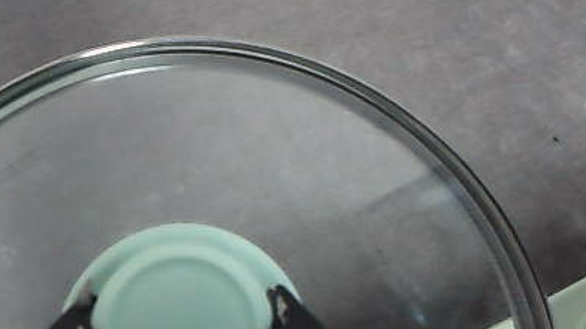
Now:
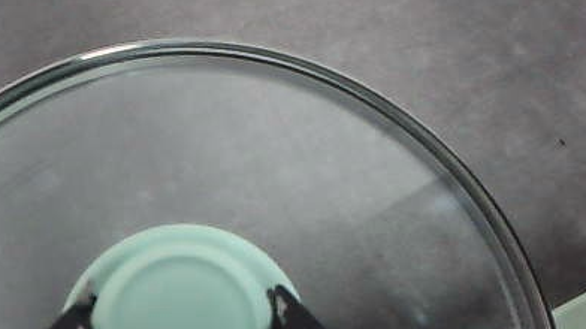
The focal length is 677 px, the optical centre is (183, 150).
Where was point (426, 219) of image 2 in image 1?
[425, 215]
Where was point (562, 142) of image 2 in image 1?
[556, 140]
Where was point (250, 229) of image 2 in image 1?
[255, 228]
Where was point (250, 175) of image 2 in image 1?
[254, 176]
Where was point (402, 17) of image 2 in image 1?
[399, 22]
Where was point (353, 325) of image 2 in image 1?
[356, 318]
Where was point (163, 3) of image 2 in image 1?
[168, 14]
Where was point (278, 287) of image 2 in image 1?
on the gripper
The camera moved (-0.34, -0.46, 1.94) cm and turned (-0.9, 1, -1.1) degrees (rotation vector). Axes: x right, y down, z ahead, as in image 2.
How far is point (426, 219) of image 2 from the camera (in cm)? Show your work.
Match in image 1: (425, 215)
Lens distortion: small
Corrected for the turn = (425, 215) rotated by (0.9, -1, 1.1) degrees = (410, 208)
Disparity in x = 410 - 426 = -16 px
Pixels from centre = 410 - 183 = 227 px
Depth = (focal length * move right - pixels from centre * move ahead) / disparity = (677 * (-0.34) - 227 * 1.94) / (-16) = (-230.18 - 440.38) / (-16) = -670.56 / (-16) = 41.9 cm
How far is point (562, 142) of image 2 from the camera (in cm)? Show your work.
Match in image 1: (556, 140)
Lens distortion: small
Corrected for the turn = (556, 140) rotated by (0.9, -1, 1.1) degrees = (541, 136)
Disparity in x = 541 - 562 = -21 px
Pixels from centre = 541 - 183 = 358 px
Depth = (focal length * move right - pixels from centre * move ahead) / disparity = (677 * (-0.34) - 358 * 1.94) / (-21) = (-230.18 - 694.52) / (-21) = -924.7 / (-21) = 44.0 cm
